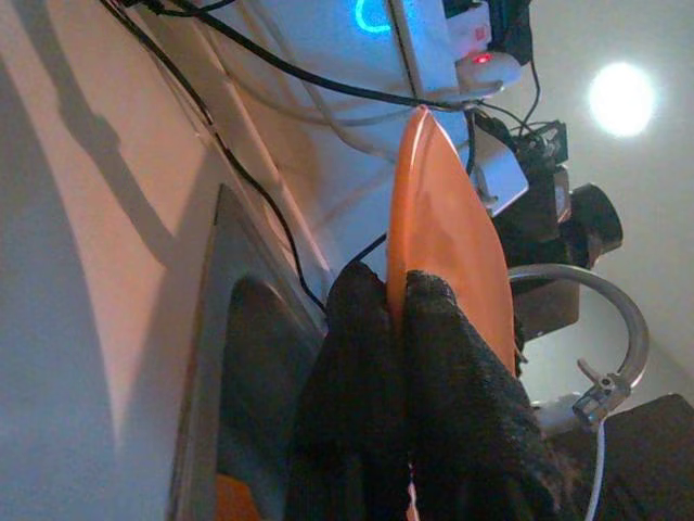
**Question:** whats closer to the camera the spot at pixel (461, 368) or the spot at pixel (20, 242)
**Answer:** the spot at pixel (461, 368)

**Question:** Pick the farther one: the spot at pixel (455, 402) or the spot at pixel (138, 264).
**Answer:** the spot at pixel (138, 264)

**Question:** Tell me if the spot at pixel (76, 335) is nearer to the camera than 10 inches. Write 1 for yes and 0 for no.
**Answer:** 1

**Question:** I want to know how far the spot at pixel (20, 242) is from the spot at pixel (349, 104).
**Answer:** around 12.7 inches

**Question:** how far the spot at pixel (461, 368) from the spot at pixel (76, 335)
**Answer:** around 5.6 inches

